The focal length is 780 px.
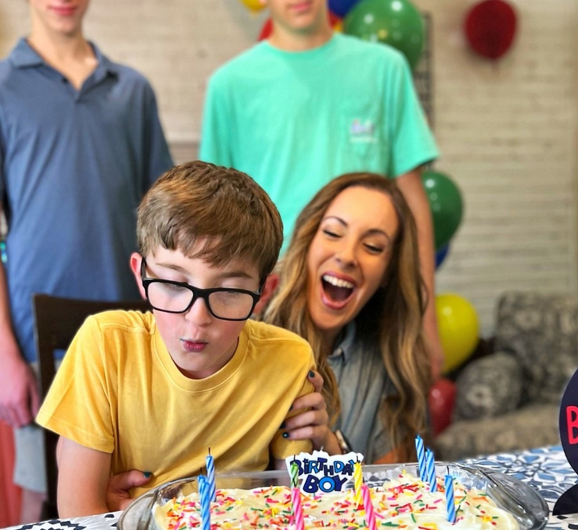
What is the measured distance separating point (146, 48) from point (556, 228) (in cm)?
279

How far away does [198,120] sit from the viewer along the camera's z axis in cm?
418

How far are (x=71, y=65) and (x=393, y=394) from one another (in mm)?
1253

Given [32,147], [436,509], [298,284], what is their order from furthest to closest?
[32,147] → [298,284] → [436,509]

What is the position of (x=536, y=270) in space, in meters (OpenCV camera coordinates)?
(1.59, 0.04, 5.01)

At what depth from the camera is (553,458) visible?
51.1 inches

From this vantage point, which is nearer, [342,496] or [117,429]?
[342,496]

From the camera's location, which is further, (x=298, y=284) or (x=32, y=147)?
(x=32, y=147)

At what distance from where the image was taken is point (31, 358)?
2.10m

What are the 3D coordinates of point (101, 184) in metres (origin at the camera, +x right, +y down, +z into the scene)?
(-0.50, -0.21, 2.08)

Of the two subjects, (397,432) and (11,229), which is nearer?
(397,432)

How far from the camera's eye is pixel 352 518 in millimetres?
839

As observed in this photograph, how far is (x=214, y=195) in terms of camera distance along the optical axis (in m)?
1.02

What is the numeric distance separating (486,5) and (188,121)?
186 centimetres

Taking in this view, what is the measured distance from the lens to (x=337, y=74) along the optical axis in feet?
6.86

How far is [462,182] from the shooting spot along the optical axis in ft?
15.7

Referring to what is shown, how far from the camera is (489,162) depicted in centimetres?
485

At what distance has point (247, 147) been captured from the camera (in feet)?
6.83

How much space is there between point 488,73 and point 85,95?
3.34 meters

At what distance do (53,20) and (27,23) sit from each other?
206 cm

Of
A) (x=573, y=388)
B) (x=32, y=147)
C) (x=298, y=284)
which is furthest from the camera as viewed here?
(x=32, y=147)

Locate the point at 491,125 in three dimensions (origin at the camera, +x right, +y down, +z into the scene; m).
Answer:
(1.26, -0.86, 4.85)

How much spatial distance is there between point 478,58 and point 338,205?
3.60m
